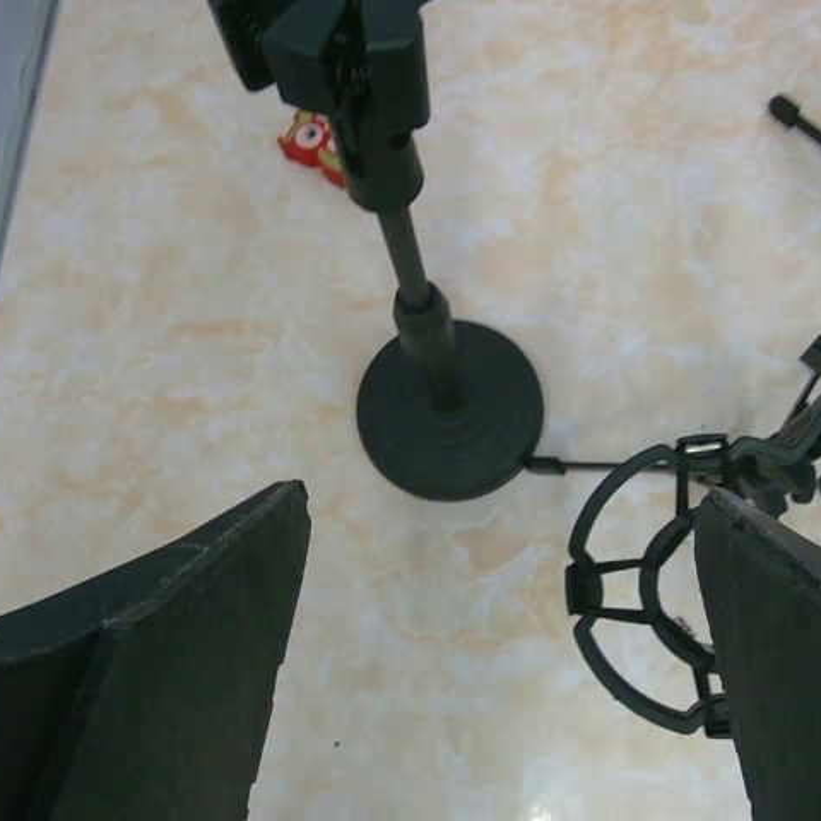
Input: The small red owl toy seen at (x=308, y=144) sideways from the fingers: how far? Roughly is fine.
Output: Left by 0.12 metres
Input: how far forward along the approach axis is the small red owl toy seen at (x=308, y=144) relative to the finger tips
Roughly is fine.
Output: 0.36 metres
